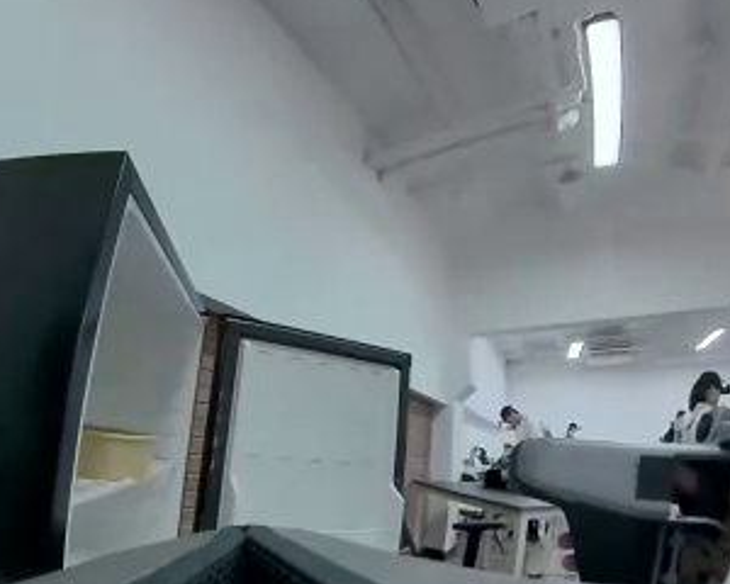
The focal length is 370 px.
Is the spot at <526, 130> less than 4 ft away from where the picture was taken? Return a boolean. false
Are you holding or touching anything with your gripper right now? Nothing that I can see.
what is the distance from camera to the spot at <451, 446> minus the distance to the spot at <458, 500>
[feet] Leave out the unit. 3.1
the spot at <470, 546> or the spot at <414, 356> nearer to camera spot at <470, 546>
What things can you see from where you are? An open dark cabinet with a white interior, a yellowish container, a table, a stool, ceiling lights, some people and a grey and black object on the right.
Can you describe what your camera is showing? A dark fridge-like cabinet stands open beside a pale wall, with a yellowish container on a shelf inside and people near tables in the background of a large room.
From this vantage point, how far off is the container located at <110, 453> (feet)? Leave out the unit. 0.9
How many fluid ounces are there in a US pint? 16 fluid ounces
